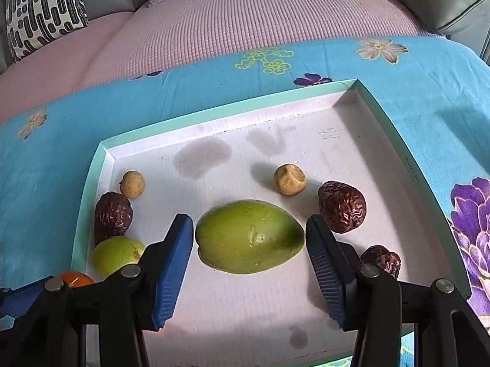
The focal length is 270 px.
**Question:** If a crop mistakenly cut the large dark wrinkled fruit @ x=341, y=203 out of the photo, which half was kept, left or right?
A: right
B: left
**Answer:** B

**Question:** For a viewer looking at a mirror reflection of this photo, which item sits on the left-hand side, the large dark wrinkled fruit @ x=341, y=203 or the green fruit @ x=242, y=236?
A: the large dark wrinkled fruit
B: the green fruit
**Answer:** A

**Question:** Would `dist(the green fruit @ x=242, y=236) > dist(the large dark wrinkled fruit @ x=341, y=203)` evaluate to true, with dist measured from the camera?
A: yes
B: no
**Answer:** B

